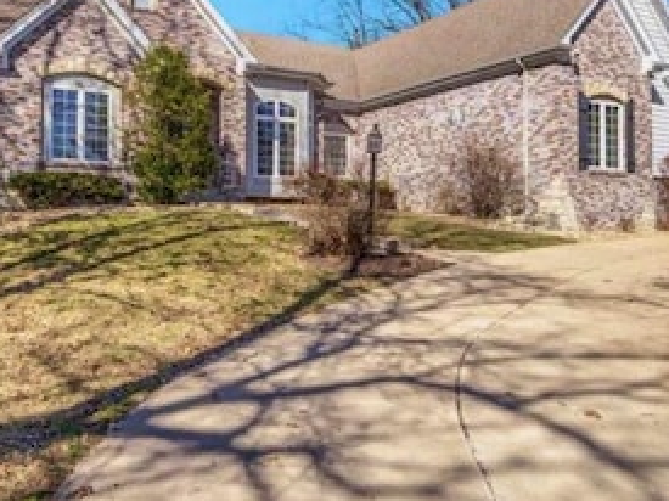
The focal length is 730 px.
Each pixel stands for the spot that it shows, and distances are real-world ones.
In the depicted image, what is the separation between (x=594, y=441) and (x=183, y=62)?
13055mm

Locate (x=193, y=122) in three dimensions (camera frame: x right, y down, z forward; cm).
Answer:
(-310, -280, 1576)

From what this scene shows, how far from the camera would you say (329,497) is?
4067 millimetres

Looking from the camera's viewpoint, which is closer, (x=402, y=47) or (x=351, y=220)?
(x=351, y=220)

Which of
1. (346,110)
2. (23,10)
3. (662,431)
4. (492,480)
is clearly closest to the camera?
(492,480)

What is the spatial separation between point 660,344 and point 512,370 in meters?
1.75

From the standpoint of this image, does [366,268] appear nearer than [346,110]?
Yes

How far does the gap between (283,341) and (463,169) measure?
1378cm

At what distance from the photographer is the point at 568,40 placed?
18501 mm

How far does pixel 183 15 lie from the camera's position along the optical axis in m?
17.3

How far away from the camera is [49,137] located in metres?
15.0

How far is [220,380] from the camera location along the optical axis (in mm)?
5906

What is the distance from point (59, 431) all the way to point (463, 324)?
4.37 meters

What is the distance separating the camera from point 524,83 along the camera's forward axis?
1904cm

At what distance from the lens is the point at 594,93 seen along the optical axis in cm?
1932

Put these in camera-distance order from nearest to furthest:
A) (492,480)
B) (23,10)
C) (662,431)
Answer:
1. (492,480)
2. (662,431)
3. (23,10)

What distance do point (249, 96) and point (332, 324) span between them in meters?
12.2

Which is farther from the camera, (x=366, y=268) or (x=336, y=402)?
(x=366, y=268)

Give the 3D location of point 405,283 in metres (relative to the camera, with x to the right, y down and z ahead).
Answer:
(0.82, 0.41, 9.89)

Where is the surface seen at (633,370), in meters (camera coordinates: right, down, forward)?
(2.25, 0.93, 6.48)

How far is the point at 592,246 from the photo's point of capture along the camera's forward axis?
14905mm

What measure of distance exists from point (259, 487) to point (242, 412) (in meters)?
1.15

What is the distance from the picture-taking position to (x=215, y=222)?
1295cm
